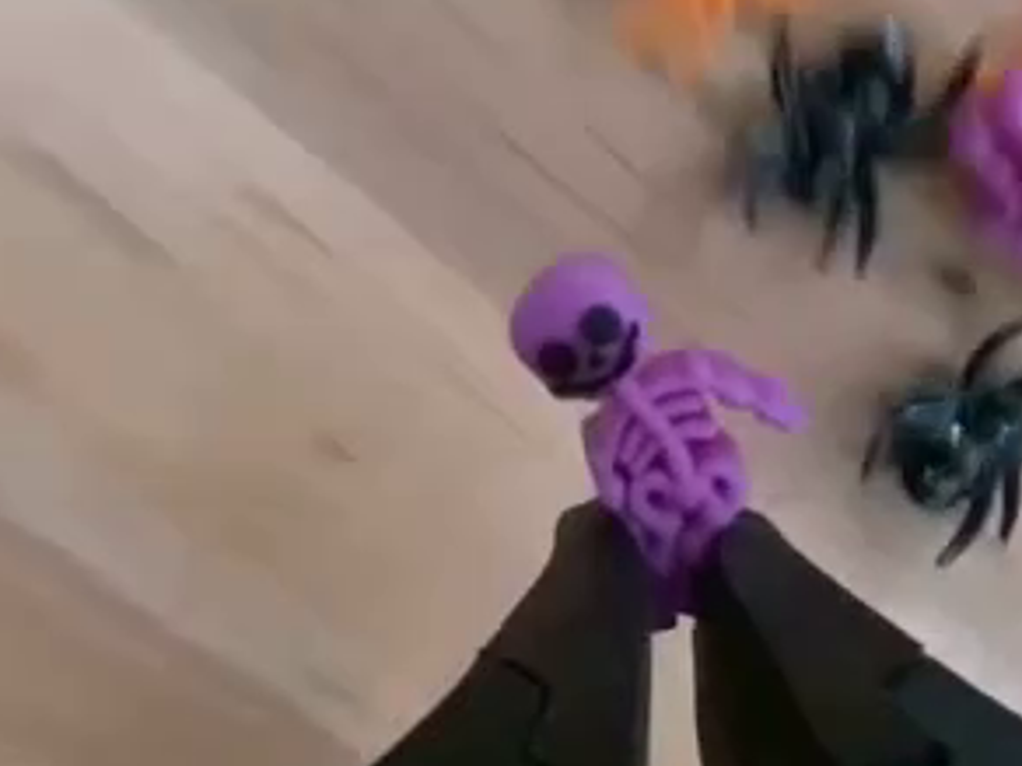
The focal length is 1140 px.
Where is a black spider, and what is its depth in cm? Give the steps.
Position in the image: (848, 120)
Opposite edges: (825, 209), (886, 19)
Size in the image = √((886 − 825)² + (209 − 19)²) = 200 px
Actual size ≈ 2.3 cm
Depth = focal length × actual size ÷ size in the image = 1140 × 2.3 ÷ 200 = 13.1 cm
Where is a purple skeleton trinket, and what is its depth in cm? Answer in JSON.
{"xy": [663, 449], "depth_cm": 10.3}
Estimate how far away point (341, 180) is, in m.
0.129
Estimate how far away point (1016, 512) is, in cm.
14.8
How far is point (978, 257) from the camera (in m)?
0.140
